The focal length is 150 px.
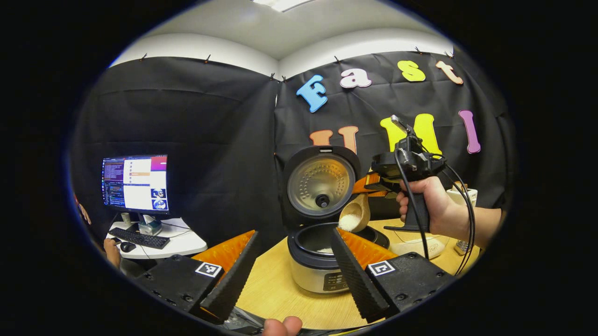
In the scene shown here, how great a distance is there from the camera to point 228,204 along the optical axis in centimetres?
81.1

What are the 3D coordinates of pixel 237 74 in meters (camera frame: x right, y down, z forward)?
(-0.449, -0.808, 0.833)

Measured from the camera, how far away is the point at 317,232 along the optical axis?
1.227 feet

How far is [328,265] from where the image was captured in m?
0.20

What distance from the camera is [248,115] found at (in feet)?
3.06

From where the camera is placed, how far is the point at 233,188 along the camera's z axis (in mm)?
843

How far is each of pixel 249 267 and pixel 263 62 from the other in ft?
7.03

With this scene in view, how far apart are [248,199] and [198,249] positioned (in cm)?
54.6

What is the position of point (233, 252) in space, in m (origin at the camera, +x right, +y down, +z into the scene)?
(-0.051, 0.075, 0.093)

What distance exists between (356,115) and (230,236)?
1153mm

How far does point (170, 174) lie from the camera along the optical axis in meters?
0.59

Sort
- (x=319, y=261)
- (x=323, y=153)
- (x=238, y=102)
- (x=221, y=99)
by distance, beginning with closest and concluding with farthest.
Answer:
(x=319, y=261) → (x=323, y=153) → (x=221, y=99) → (x=238, y=102)

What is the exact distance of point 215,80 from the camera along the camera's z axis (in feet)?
2.35

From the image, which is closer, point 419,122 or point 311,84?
point 419,122

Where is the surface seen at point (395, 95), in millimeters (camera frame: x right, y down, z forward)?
(568, -485, 618)

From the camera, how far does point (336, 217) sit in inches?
16.12

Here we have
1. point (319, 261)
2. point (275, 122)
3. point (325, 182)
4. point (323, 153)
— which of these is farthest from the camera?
point (275, 122)

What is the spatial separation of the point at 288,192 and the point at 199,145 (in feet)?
2.23

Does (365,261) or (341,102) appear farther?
(341,102)

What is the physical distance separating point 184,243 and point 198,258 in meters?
0.52

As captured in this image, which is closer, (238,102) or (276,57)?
(238,102)

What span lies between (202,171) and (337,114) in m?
0.91

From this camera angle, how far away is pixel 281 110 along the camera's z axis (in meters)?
1.06
